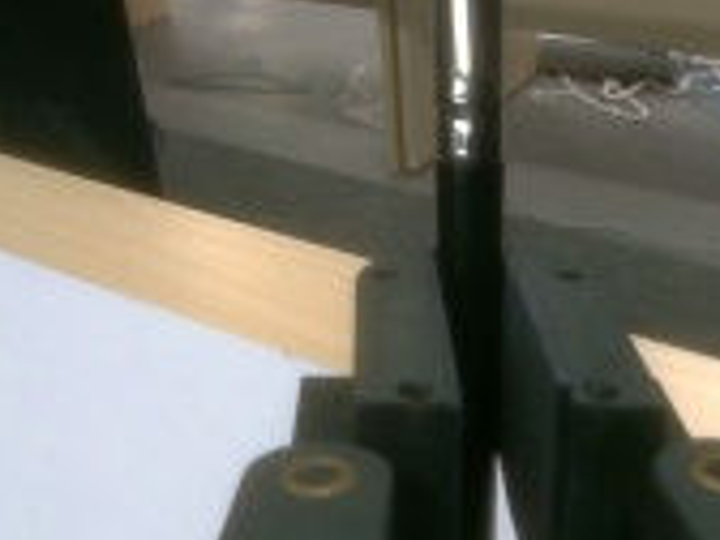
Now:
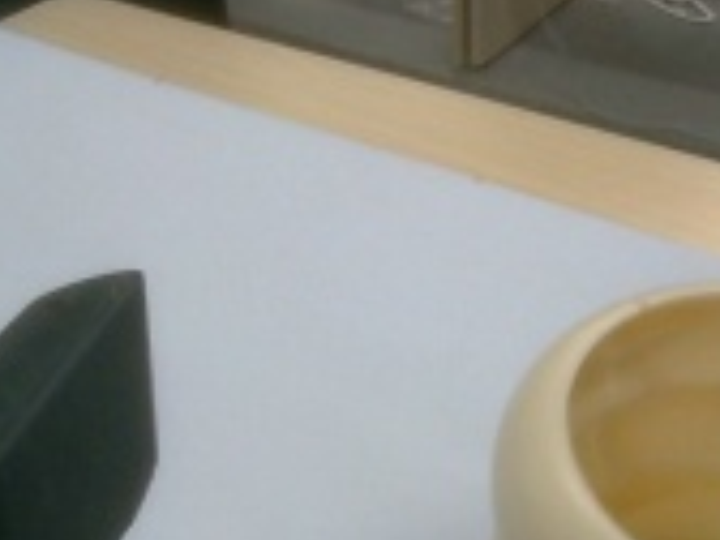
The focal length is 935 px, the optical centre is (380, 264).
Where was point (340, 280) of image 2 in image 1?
[111, 488]
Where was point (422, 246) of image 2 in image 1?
[212, 440]
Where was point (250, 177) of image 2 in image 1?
[40, 357]
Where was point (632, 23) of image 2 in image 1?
[567, 123]
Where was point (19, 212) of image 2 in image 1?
out of view
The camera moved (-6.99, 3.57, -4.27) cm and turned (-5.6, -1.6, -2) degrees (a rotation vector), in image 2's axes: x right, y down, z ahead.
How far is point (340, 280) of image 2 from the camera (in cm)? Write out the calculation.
Match in image 1: (111, 488)
Lens distortion: small
With the camera's turn undone = (111, 488) rotated by (5.6, 1.6, 2) degrees = (138, 383)
Parallax in x = 138 - 340 = -202 px
Pixels from centre = 138 - 380 = -242 px
Depth = (focal length · move right - pixels from centre · move ahead) / parallax = (935 · (-6.99) - (-242) · (-4.27)) / (-202) = (-6535.65 - 1033.34) / (-202) = -7568.99 / (-202) = 37.5 cm
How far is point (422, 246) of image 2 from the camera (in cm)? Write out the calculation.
Match in image 1: (212, 440)
Lens distortion: small
With the camera's turn undone = (212, 440) rotated by (5.6, 1.6, 2) degrees = (237, 341)
Parallax in x = 237 - 422 = -185 px
Pixels from centre = 237 - 380 = -143 px
Depth = (focal length · move right - pixels from centre · move ahead) / parallax = (935 · (-6.99) - (-143) · (-4.27)) / (-185) = (-6535.65 - 610.61) / (-185) = -7146.26 / (-185) = 38.6 cm
